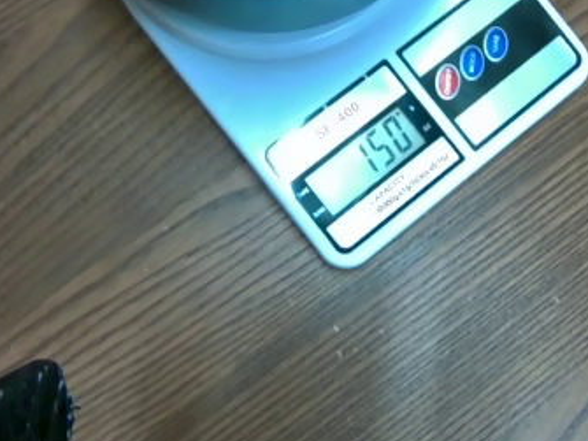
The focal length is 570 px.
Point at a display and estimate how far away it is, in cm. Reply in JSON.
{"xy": [369, 157], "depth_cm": 24.5}
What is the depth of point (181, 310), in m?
0.247
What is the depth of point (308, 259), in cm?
25.2
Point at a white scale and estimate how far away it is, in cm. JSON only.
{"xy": [369, 106], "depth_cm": 24.6}
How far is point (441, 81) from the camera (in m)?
0.250
